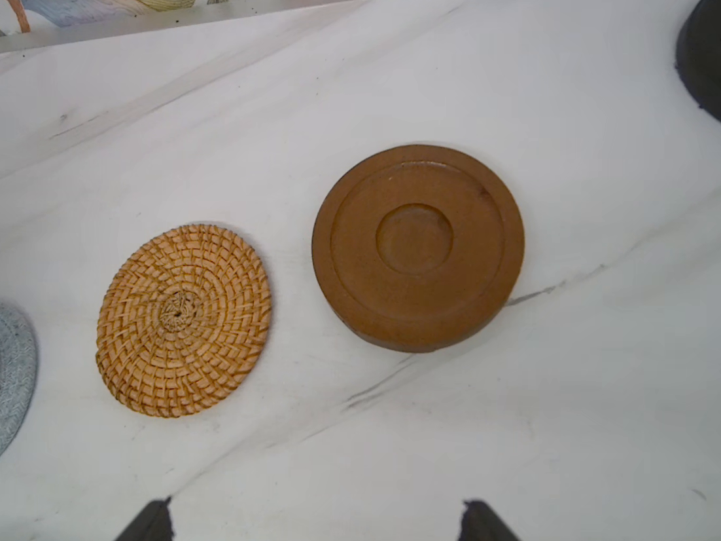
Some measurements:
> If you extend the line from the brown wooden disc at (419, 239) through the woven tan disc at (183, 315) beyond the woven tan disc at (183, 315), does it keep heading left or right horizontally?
Left.
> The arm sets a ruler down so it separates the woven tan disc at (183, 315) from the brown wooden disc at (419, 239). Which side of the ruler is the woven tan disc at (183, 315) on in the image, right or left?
Left.
